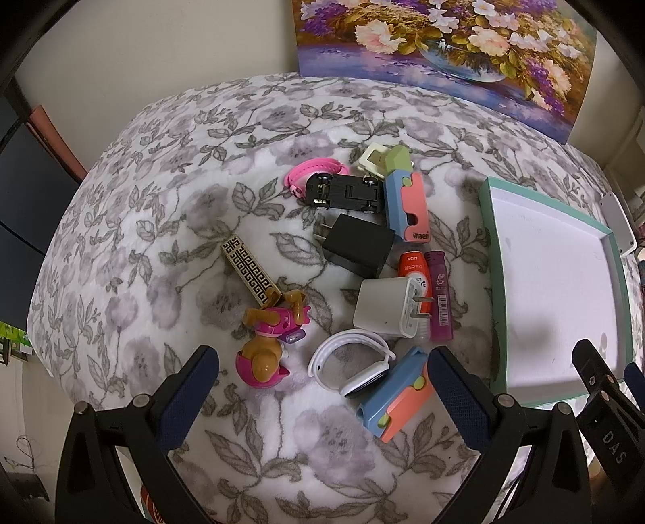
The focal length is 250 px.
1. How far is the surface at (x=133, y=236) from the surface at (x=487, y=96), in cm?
64.2 cm.
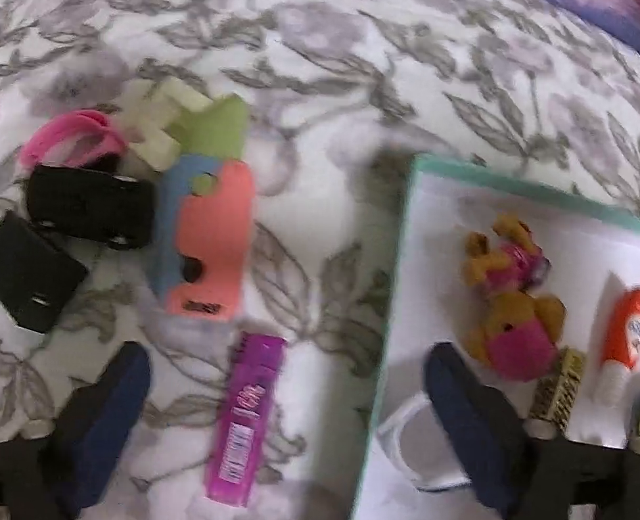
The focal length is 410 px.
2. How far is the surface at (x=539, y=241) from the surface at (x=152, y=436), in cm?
23.1 cm.
